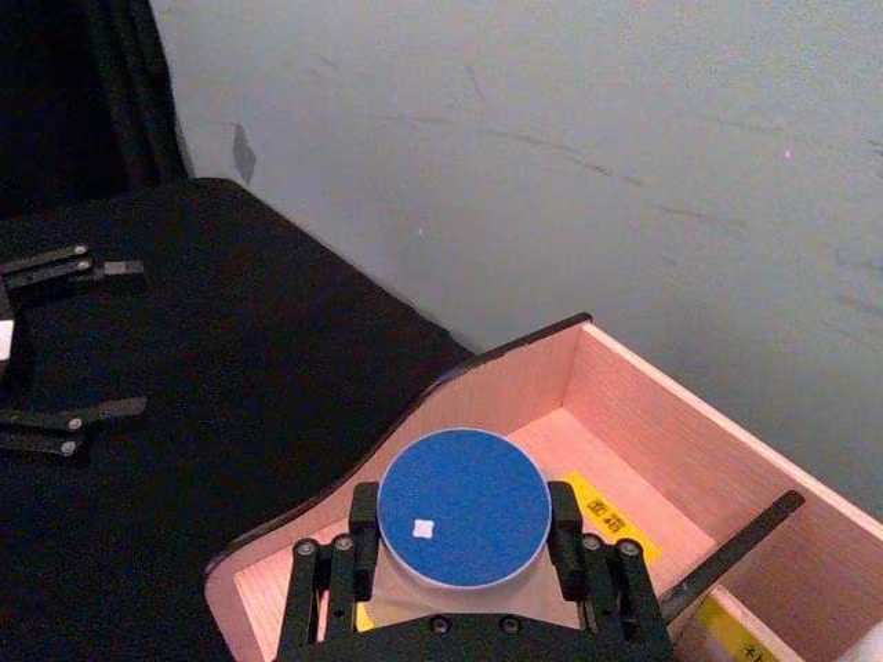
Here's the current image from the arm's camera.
Query: Determine whether the lid is wider than 3 centimeters. Return a boolean.
Result: true
Query: Estimate the distance from the camera to the lid. Answer in centimetres. Digits only.
Result: 14.3
